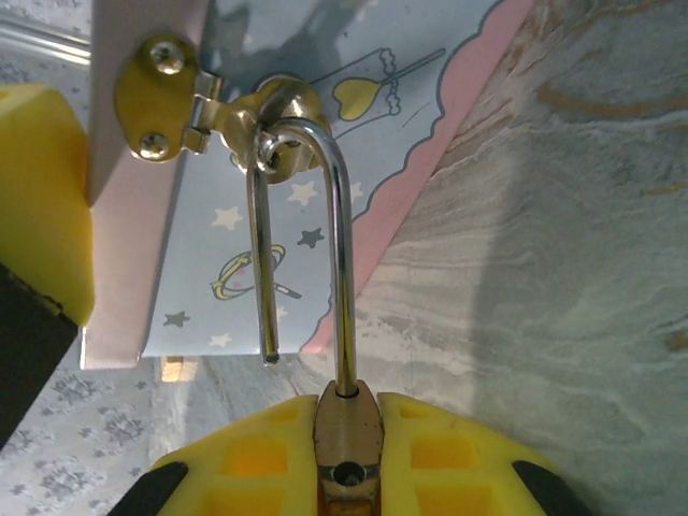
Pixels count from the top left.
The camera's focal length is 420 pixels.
Give me the range from the camera to the marbled table at (559, 269). In cm, please.

approx. 7.4 centimeters

What is the distance between the camera and the padlock at (346, 447) (cm)?

approx. 7.4 centimeters

Give me the range from the camera to pixel (665, 142). In cm, please.

approx. 6.1 centimeters

What's the camera's distance to pixel (447, 474) (cm)?

approx. 6.1 centimeters

